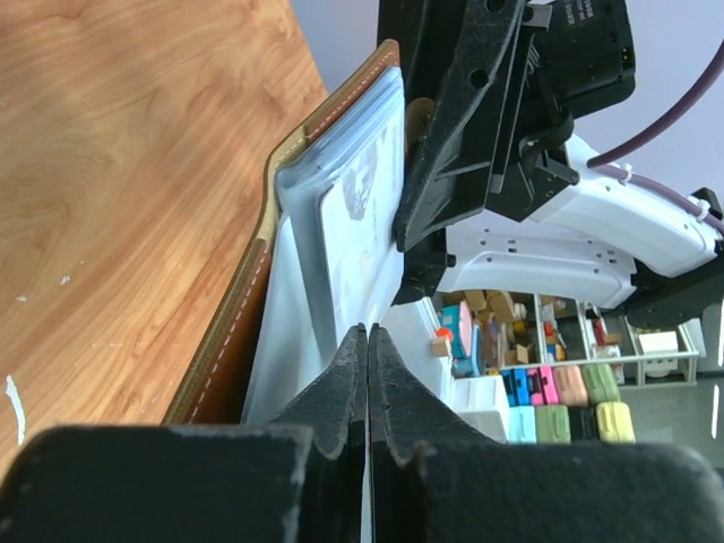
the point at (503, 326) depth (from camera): 4335 mm
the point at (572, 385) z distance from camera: 4068 mm
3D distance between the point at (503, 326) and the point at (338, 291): 4405 mm
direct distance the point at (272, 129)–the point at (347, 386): 464 mm
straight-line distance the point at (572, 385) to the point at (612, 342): 590 mm
